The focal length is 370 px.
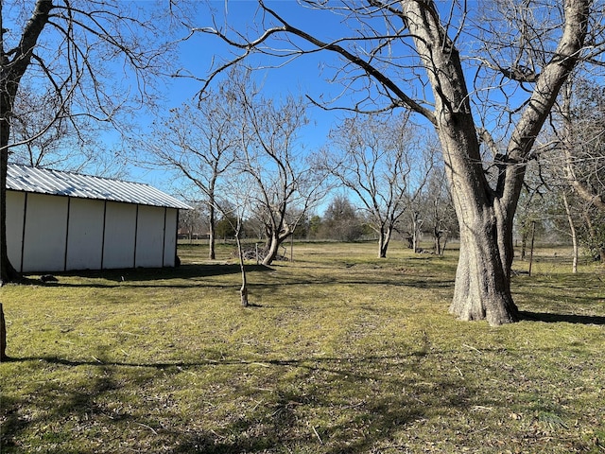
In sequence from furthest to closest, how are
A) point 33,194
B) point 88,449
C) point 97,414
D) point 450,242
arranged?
point 450,242 → point 33,194 → point 97,414 → point 88,449

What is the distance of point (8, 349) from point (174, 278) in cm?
690

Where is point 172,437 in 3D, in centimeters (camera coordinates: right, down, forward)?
(-83, 134, 239)

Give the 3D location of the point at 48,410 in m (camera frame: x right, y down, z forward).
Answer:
(-1.83, 1.33, 2.70)

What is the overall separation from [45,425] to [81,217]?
34.7 feet

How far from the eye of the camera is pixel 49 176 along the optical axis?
39.0ft

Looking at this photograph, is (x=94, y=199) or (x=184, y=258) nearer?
(x=94, y=199)

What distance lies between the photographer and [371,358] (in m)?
3.93

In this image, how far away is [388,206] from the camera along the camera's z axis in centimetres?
2425

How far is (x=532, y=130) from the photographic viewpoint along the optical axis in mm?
5254

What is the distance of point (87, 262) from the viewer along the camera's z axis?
1174 centimetres

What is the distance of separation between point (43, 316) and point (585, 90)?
10.8 metres

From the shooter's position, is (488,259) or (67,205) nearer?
(488,259)

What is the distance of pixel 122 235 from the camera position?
12852 millimetres

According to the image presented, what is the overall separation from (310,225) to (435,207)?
2349cm

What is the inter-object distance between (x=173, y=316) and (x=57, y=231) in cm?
743

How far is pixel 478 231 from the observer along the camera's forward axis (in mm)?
5332

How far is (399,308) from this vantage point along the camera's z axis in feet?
22.1

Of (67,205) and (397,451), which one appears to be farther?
(67,205)

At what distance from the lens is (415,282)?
11383mm

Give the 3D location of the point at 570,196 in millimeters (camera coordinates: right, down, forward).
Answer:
(10802, -1238, 15102)

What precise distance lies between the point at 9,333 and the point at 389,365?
14.8 feet

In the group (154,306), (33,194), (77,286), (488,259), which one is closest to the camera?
(488,259)
